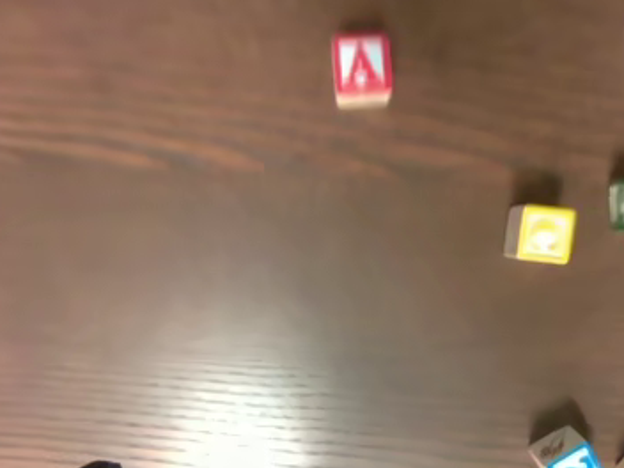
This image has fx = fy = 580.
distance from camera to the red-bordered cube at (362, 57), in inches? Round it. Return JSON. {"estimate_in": 12}
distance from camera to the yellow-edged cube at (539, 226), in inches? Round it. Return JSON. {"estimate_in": 13}
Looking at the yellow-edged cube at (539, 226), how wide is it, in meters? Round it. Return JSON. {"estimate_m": 0.04}
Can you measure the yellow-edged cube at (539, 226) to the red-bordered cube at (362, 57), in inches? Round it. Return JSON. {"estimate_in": 5}
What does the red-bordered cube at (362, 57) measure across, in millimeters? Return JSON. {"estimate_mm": 29}
